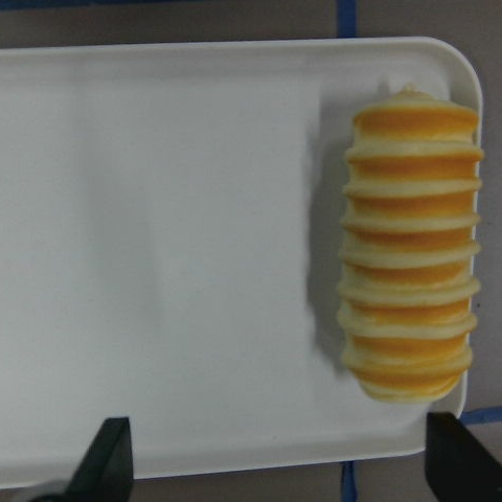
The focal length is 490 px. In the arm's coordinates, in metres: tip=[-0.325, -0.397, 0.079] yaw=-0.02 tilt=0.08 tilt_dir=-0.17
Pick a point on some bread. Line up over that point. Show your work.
Bread: at (408, 284)
Going straight down, the gripper lands at: (248, 338)
Error right in the picture: about 0.066 m
Error up in the picture: about 0.035 m
Picture right, in the arm's axes = (cos(yaw), sin(yaw)) = (cos(-0.02), sin(-0.02)) = (1.000, -0.020)
Picture up, in the arm's axes = (-sin(yaw), cos(yaw)) = (0.020, 1.000)
Move = error right * picture right + error up * picture up = 0.066 * (1.000, -0.020) + 0.035 * (0.020, 1.000) = (0.067, 0.034) m
New position = tip + move = (-0.325, -0.397) + (0.067, 0.034) = (-0.258, -0.363) m
Distance to move = sqrt(0.067^2 + 0.034^2) = 0.075 m
Lined up before moving (within 0.02 m)? 0.075 >= 0.02, so no
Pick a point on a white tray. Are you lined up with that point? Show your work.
White tray: at (122, 211)
Going straight down, the gripper lands at: (248, 338)
Error right in the picture: about -0.060 m
Error up in the picture: about 0.069 m
Picture right, in the arm's axes = (cos(yaw), sin(yaw)) = (cos(-0.02), sin(-0.02)) = (1.000, -0.020)
Picture up, in the arm's axes = (-sin(yaw), cos(yaw)) = (0.020, 1.000)
Move = error right * picture right + error up * picture up = -0.060 * (1.000, -0.020) + 0.069 * (0.020, 1.000) = (-0.059, 0.070) m
New position = tip + move = (-0.325, -0.397) + (-0.059, 0.070) = (-0.384, -0.327) m
Distance to move = sqrt((-0.059)^2 + 0.070^2) = 0.092 m
Lined up (within 0.02 m)? 0.092 >= 0.02, so no
